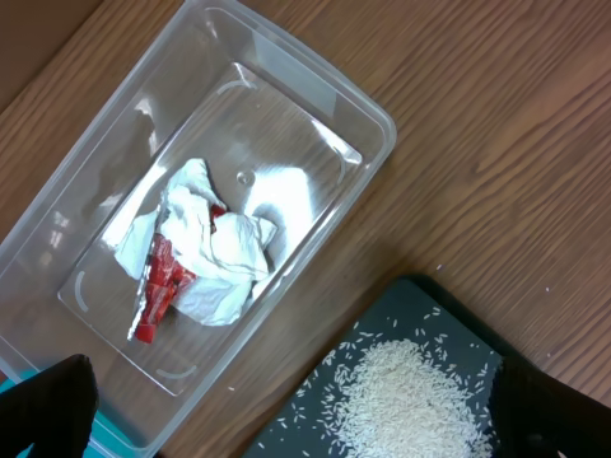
[request] From the camera, how far is point x=388, y=209 (centimeters)? Digits only.
[reply] 38.3
[request] I want to know how far the red wrapper near x=159, y=280 is from the camera. (in centimeters) Digits only.
[reply] 35.5
[request] What is the direct line distance between the red wrapper near x=159, y=280 and point x=271, y=54 (centimeters)? Digits only.
[reply] 21.1
[request] Where along the depth axis is point x=441, y=111, counting from the camera (centimeters)? Digits only.
[reply] 38.2
[request] Give the depth of point x=596, y=291 relative to the camera. (in centimeters) Digits only.
[reply] 37.3
